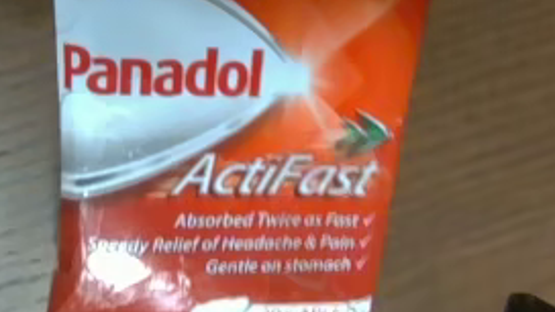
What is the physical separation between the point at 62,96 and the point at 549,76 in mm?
121

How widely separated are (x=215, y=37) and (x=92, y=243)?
0.046m

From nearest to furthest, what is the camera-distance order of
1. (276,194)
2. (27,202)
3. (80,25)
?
(80,25), (276,194), (27,202)

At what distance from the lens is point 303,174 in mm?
132

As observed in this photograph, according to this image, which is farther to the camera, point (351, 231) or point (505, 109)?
point (505, 109)

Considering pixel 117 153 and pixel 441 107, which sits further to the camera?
pixel 441 107

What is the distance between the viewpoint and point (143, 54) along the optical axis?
0.375 feet

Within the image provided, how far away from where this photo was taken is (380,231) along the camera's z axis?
141mm

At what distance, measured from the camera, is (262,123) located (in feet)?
0.412

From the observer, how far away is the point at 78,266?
12.7 cm

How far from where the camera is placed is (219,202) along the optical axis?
12.9 centimetres

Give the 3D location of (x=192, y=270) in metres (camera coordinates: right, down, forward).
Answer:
(-0.017, 0.023, 0.134)

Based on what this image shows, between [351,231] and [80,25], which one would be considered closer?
[80,25]

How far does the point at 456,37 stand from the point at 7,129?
4.30 inches

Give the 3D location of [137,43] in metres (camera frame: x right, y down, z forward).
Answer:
(-0.025, -0.020, 0.113)

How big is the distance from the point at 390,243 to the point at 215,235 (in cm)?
6.7

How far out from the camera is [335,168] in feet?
0.436

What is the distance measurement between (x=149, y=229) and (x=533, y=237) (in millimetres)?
113

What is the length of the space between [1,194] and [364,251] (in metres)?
0.086

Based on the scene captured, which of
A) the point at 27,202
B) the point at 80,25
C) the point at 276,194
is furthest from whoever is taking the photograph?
the point at 27,202

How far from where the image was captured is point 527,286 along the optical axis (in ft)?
0.652

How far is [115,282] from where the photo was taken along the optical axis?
13.0cm

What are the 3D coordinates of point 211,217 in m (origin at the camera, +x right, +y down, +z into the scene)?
(-0.013, 0.012, 0.130)
